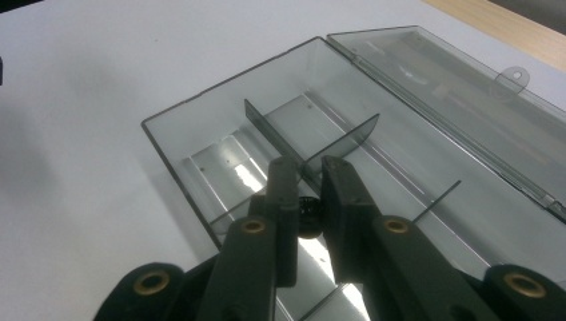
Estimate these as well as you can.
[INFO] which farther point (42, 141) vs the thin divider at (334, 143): point (42, 141)
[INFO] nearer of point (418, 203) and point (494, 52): point (418, 203)
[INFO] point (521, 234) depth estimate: 16.4 centimeters
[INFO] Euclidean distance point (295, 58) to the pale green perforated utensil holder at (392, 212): pale green perforated utensil holder not found
